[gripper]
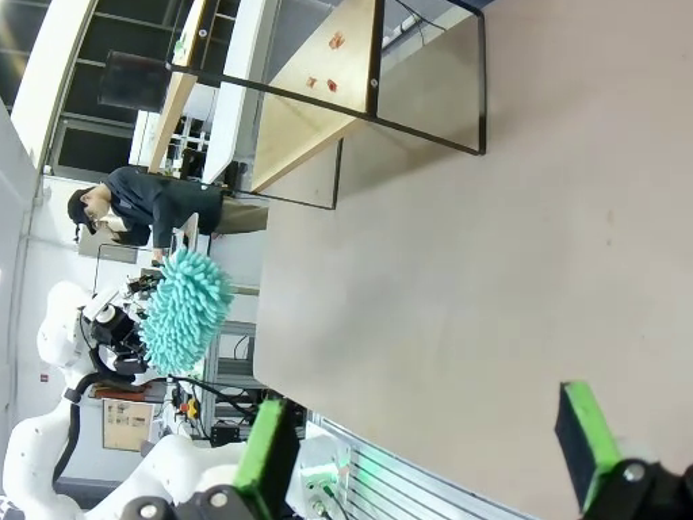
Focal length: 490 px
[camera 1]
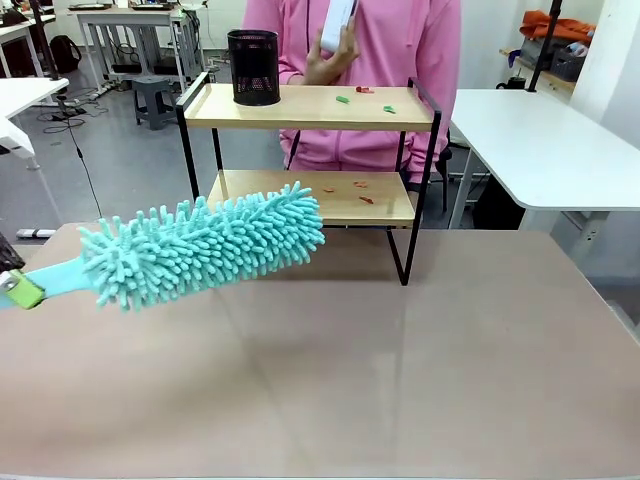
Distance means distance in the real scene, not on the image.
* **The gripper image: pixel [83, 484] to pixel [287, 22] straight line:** 546.0 centimeters
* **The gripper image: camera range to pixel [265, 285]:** 120.8 centimeters
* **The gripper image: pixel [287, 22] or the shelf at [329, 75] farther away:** pixel [287, 22]
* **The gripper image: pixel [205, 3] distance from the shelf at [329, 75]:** 20.6 centimeters
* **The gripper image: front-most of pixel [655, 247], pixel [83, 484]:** pixel [655, 247]
